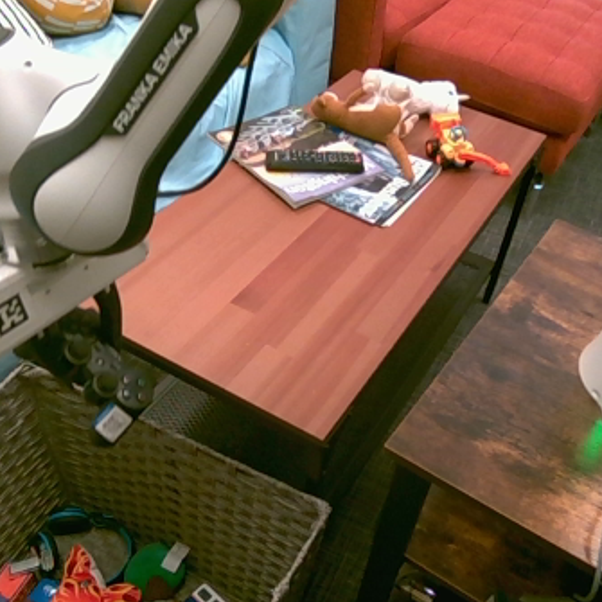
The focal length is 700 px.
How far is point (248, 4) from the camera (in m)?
0.43
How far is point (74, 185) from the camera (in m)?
0.48
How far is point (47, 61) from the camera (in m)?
0.53
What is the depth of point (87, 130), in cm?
46.4
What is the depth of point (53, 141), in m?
0.47
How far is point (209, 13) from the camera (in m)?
0.43
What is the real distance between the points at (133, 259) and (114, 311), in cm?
6.2
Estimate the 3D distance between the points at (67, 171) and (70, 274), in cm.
21.5
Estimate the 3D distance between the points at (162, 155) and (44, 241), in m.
0.19
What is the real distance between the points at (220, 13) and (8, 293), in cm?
33.3
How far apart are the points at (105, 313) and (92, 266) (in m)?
0.07
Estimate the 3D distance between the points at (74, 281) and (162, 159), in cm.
24.5
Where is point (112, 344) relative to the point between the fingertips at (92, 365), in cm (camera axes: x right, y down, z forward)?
2.0, -2.4, 0.6
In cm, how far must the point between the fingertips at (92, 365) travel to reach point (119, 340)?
4.0
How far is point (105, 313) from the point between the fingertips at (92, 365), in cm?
6.8
